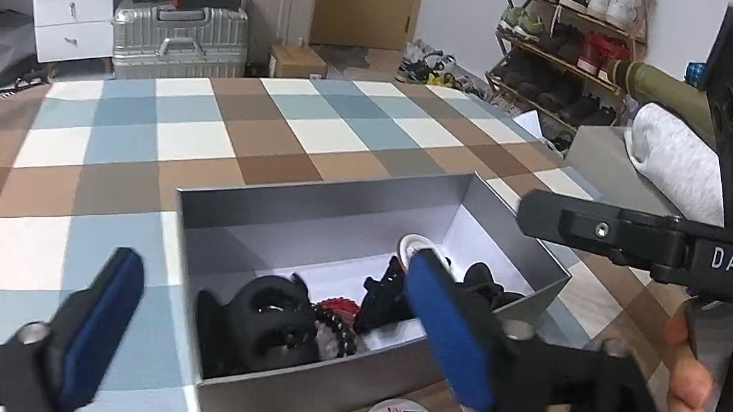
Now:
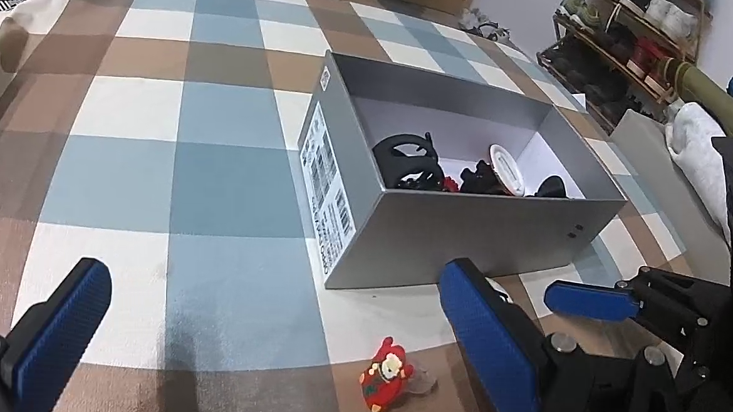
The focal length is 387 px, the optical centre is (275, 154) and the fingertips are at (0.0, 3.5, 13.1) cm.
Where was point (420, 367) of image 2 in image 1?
out of view
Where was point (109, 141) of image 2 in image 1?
[1, 293]
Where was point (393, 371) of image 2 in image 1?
out of view
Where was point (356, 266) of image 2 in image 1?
out of view
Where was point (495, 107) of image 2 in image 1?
[407, 194]
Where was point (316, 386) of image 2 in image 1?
out of view
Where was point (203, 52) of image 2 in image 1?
[95, 177]
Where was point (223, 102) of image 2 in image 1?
[108, 236]
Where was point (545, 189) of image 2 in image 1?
[470, 280]
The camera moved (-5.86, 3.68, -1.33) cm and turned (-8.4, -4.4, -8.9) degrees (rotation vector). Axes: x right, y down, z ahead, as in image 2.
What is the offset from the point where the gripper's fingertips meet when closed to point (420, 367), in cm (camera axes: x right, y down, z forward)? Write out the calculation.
Same point in image 1: out of view, so can't triangulate
Estimated depth ≈ 13.5 cm
Right of the camera ≈ 6.0 cm
Down from the camera ≈ 8.8 cm
Offset = (right, down, depth) - fingertips = (6.0, 8.8, 13.5) - (0.0, 3.5, 13.1) = (6.0, 5.3, 0.4) cm
Is that point where the fingertips would close? no
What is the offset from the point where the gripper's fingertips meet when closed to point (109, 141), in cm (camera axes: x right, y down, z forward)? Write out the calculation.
Same point in image 1: (1, 293)
Lens distortion: too large to triangulate
Estimated depth ≈ 20.1 cm
Right of the camera ≈ -9.2 cm
Down from the camera ≈ -0.8 cm
Offset = (right, down, depth) - fingertips = (-9.2, -0.8, 20.1) - (0.0, 3.5, 13.1) = (-9.2, -4.3, 7.0) cm
Is that point where the fingertips would close? no
